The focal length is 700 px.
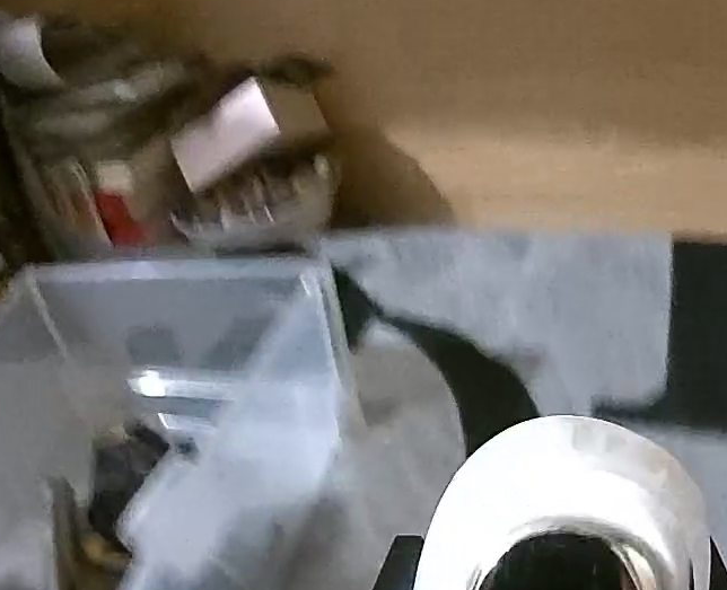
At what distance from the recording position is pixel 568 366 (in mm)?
300

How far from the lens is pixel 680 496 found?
9.7 centimetres

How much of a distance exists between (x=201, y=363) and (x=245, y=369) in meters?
0.023

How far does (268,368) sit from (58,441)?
0.169 meters

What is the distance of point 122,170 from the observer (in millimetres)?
404

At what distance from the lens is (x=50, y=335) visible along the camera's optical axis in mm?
326

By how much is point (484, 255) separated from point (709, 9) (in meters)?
0.194

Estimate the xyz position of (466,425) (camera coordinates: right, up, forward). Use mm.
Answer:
(42, -54, 282)

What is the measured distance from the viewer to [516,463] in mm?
104

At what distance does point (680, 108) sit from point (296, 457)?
29.8 centimetres

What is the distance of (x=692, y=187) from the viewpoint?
39.5cm

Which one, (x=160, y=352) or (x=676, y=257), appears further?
(x=676, y=257)

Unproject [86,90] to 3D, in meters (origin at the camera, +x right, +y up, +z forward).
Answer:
(-0.178, 0.128, 0.400)

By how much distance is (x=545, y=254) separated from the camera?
1.236 feet

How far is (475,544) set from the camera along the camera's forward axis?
9.8cm

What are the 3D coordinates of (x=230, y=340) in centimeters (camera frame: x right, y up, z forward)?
(-5.7, -1.8, 29.5)

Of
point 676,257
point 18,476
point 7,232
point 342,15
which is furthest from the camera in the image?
point 342,15

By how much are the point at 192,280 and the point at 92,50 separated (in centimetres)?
26.8

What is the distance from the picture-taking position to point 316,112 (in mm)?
450

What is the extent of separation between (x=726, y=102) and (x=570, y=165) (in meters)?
0.105

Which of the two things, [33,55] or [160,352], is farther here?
[33,55]

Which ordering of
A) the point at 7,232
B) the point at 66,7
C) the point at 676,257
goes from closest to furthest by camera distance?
the point at 676,257 → the point at 7,232 → the point at 66,7

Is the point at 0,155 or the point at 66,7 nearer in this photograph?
the point at 0,155
